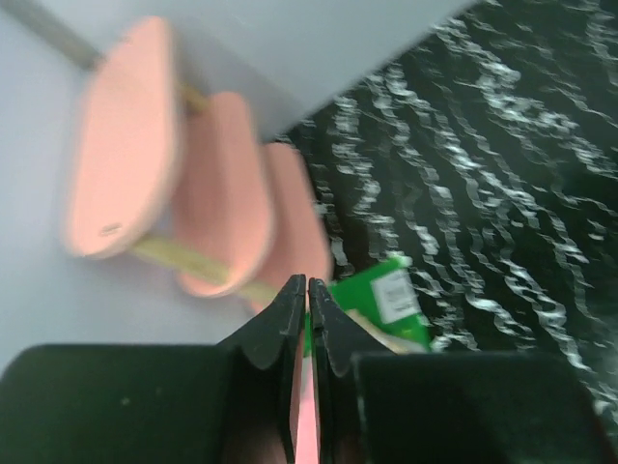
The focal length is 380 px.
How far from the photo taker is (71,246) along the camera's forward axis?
38.3cm

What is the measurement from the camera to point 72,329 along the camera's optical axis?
0.384m

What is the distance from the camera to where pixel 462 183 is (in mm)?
585

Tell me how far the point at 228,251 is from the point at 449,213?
1.104 ft

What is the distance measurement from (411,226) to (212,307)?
0.340 m

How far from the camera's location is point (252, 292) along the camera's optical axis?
532 mm

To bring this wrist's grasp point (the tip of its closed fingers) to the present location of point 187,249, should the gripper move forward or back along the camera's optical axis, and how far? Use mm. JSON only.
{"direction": "forward", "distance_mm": 289}

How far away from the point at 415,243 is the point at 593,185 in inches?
9.56

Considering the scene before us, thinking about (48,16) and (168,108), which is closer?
(168,108)

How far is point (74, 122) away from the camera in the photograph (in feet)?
1.734

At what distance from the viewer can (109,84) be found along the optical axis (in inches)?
20.02

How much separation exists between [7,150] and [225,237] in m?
0.265

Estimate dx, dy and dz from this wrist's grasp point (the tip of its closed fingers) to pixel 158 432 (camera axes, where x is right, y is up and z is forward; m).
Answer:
(-0.011, 0.002, -0.117)

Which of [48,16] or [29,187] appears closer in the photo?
[29,187]

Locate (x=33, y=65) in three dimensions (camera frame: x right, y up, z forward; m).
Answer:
(-0.380, 0.234, 0.511)

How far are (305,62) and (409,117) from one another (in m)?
0.229

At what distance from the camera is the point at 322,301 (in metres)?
0.112

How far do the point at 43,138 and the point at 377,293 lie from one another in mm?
498

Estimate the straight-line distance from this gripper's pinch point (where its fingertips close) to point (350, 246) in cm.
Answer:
50.2

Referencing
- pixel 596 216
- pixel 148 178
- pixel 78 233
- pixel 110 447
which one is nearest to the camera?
pixel 110 447

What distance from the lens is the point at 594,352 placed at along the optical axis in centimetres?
42.6

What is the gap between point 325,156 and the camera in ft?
2.472

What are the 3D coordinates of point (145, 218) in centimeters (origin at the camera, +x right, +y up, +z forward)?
(-15.5, 1.6, 35.3)

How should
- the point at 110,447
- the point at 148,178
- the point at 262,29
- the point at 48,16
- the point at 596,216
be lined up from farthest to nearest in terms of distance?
1. the point at 262,29
2. the point at 48,16
3. the point at 596,216
4. the point at 148,178
5. the point at 110,447

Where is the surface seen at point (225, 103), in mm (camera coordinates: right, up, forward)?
(-148, 230, 655)

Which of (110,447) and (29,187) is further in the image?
(29,187)

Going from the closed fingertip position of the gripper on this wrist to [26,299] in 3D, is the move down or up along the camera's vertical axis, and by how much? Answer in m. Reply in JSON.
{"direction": "down", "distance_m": 0.042}
